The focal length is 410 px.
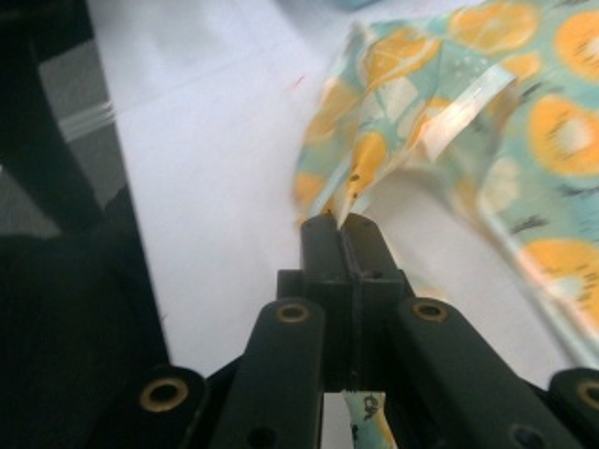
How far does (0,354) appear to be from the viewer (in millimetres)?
208

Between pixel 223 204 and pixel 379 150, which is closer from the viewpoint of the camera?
pixel 379 150

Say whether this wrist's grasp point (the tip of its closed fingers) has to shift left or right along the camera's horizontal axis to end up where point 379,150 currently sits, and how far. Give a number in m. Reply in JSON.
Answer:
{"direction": "right", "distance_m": 0.022}

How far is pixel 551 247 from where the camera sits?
179 mm

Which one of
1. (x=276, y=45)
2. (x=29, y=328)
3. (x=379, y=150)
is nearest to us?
(x=379, y=150)

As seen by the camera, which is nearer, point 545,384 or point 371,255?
point 371,255

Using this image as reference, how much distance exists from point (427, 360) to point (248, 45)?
0.881ft

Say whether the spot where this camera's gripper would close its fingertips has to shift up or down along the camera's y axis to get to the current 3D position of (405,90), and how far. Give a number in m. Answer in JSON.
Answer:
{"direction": "up", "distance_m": 0.060}

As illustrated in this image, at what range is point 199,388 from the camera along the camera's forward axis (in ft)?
0.196

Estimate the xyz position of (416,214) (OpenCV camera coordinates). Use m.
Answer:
(0.058, -0.005, 0.200)

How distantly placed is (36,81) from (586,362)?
478 mm

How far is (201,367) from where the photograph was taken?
0.185 metres

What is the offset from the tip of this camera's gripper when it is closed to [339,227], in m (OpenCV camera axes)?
(0.004, -0.005, 0.012)

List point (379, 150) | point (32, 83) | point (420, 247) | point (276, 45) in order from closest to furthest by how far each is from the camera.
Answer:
1. point (379, 150)
2. point (420, 247)
3. point (276, 45)
4. point (32, 83)

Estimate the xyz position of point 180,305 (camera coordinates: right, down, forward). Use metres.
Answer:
(-0.059, 0.040, 0.202)

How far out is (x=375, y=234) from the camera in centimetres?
11.4

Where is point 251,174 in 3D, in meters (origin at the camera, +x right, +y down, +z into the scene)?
(-0.027, -0.028, 0.231)

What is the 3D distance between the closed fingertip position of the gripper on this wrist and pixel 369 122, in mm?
69

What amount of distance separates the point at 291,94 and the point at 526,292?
0.171 m

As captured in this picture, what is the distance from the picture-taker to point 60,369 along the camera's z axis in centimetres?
20.1

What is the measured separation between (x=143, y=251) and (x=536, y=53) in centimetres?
25.1

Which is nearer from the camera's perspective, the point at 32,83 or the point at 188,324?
the point at 188,324

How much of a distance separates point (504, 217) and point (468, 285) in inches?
1.45

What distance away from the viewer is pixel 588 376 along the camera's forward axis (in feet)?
0.198

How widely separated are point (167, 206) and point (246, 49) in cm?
12.7

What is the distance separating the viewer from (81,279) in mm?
231

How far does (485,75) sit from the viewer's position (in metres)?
0.177
